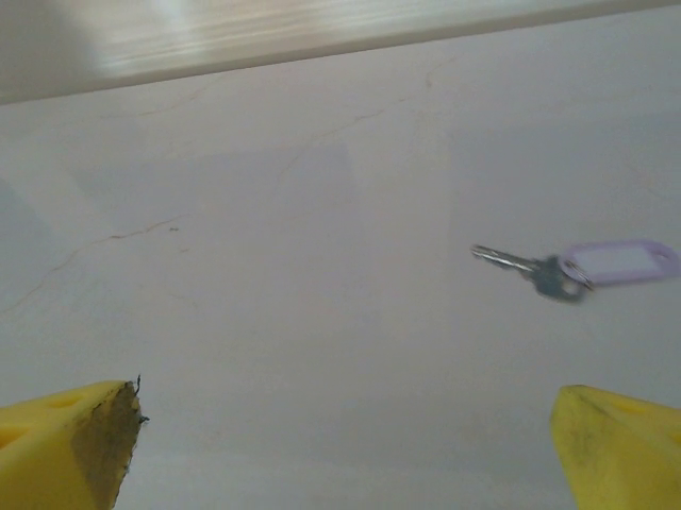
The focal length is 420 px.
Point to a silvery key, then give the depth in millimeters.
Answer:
(537,271), 192 millimeters

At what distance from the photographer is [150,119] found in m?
0.377

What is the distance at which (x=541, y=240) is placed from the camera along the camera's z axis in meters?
0.203

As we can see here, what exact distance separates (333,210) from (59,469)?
19.2cm

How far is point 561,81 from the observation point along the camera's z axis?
0.290 metres

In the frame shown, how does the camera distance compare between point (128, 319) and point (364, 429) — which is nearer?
point (364, 429)

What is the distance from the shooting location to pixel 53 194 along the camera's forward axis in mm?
324

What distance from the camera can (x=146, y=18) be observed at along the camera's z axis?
42.4cm

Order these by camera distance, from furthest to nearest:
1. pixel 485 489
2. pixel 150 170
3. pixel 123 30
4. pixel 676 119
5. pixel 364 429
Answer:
1. pixel 123 30
2. pixel 150 170
3. pixel 676 119
4. pixel 364 429
5. pixel 485 489

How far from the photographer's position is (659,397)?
14.7 cm

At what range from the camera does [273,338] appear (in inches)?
7.72

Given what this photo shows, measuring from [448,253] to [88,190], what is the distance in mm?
272

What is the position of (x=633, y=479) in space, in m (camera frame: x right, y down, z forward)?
(0.050, 0.038, 0.070)

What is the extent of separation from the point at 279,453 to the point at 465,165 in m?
0.187

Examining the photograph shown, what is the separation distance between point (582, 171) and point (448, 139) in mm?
81

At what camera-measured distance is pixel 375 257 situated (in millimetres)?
217

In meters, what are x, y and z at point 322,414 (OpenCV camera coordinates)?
(-0.006, 0.064, 0.167)

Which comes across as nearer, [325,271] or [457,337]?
[457,337]
